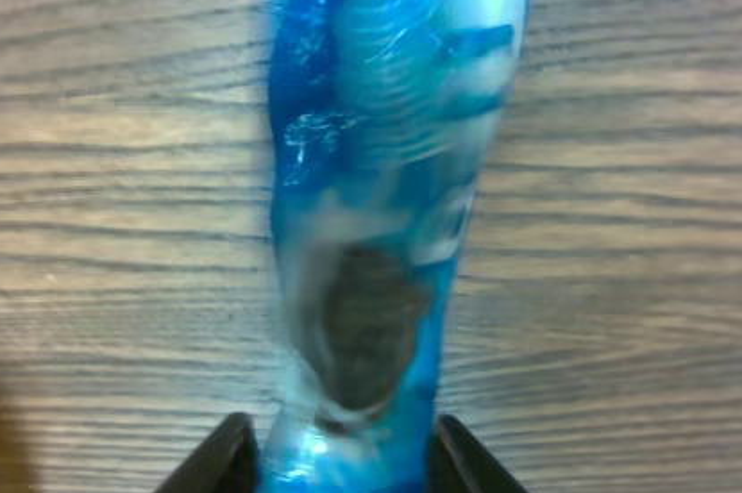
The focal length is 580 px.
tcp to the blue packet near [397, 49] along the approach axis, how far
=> To be level with the blue packet near [397, 49], the gripper must still advance 0.065 m.
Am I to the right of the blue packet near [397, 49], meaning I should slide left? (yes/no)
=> no
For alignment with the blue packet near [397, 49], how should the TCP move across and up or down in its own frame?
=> The alignment correction needed for the blue packet near [397, 49] in the end effector's frame is 0.013 m to the right and 0.055 m up.
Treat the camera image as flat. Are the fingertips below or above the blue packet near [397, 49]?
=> The fingertips appear below the blue packet near [397, 49] in the camera image.
